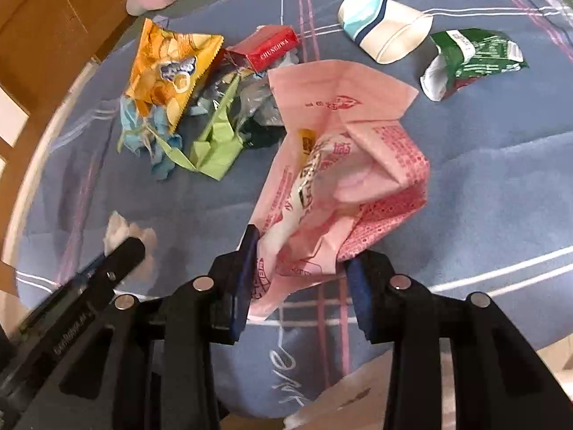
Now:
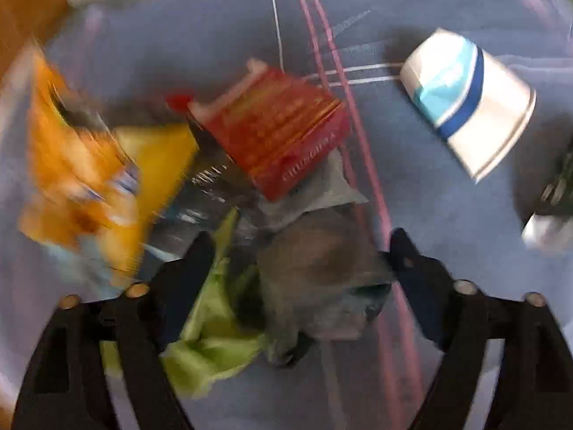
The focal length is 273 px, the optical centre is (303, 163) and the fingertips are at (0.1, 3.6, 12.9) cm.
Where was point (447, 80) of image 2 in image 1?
[362, 17]
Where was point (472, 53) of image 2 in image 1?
[380, 1]
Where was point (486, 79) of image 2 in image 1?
[387, 12]
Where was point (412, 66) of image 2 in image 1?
[339, 13]
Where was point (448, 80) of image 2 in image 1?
[362, 17]
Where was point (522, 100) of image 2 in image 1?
[411, 18]
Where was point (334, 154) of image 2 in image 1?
[289, 51]
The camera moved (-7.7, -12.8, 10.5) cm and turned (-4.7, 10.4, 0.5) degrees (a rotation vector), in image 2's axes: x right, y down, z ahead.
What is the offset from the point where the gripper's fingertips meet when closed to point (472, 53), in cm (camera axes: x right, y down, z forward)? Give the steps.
Match in image 1: (380, 1)
Lens distortion: too large to triangulate
Estimated depth ≈ 14.3 cm
Right of the camera ≈ 11.0 cm
Down from the camera ≈ -7.1 cm
Offset = (right, down, depth) − fingertips = (11.0, -7.1, 14.3) − (0.1, 3.6, 12.9) = (10.9, -10.7, 1.4) cm
Is that point where the fingertips would close? no
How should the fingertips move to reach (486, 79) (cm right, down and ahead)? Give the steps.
Match in image 1: (387, 12)
Lens distortion: too large to triangulate
Estimated depth ≈ 14.1 cm
Right of the camera ≈ 11.8 cm
Down from the camera ≈ -5.4 cm
Offset = (right, down, depth) − fingertips = (11.8, -5.4, 14.1) − (0.1, 3.6, 12.9) = (11.7, -9.0, 1.2) cm
Is that point where the fingertips would close? no
